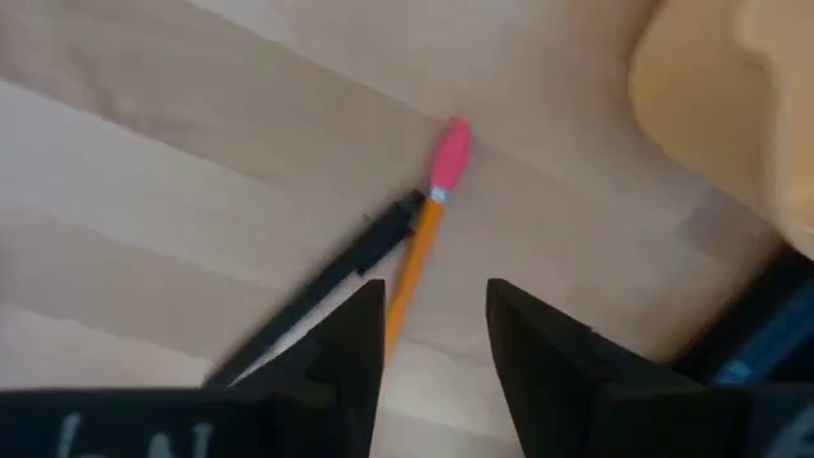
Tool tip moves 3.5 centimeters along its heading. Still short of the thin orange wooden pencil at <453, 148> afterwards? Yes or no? yes
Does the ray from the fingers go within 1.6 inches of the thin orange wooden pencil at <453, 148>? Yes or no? yes
